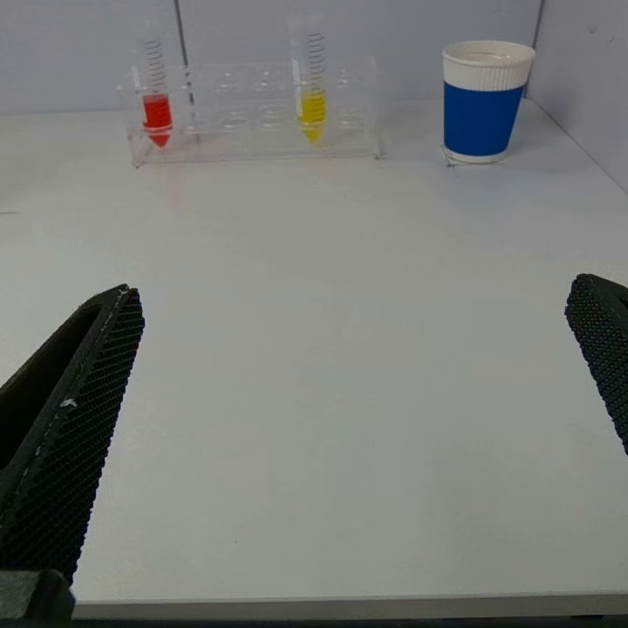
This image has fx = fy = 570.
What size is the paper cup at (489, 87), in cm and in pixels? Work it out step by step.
Actual size ≈ 10.8 cm
Edges: (489, 41), (489, 161)
Apparent size = 161 − 41 = 120 px
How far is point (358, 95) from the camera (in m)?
0.656
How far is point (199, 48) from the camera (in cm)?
64.2
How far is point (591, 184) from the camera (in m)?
0.483
